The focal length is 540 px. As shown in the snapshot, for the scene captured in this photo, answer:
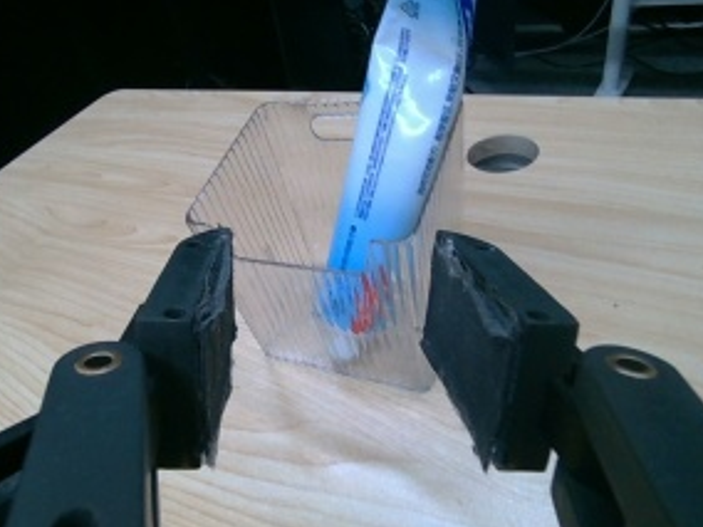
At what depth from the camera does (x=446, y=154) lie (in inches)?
9.34

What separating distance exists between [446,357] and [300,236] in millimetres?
249

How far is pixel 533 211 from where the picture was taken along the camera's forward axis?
0.356 m

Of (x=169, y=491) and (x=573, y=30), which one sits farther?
(x=573, y=30)

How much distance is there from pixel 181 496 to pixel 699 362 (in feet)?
0.817

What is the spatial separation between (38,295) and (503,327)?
418mm

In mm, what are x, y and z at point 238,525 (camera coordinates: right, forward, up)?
(-52, 242, -120)

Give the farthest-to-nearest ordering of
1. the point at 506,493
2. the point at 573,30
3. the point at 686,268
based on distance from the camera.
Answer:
1. the point at 573,30
2. the point at 686,268
3. the point at 506,493

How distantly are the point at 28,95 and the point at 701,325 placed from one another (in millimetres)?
1255

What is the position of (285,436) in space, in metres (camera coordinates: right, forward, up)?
(-0.034, 0.271, -0.088)

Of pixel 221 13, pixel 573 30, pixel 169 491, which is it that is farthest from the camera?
pixel 573 30

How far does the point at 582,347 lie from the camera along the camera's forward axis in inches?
10.96

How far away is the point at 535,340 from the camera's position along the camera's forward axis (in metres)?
0.075

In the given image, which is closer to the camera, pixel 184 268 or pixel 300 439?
pixel 184 268

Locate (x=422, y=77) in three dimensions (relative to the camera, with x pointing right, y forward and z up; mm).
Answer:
(28, 223, 76)

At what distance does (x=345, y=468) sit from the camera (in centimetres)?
25.3

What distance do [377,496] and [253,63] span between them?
60.78 inches

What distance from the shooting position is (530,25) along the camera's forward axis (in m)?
1.977

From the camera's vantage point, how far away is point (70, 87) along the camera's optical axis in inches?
46.72

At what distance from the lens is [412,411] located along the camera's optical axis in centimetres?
26.9

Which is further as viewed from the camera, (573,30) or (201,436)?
(573,30)

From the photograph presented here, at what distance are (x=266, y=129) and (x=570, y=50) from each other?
71.74 inches

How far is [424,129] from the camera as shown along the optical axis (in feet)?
0.746
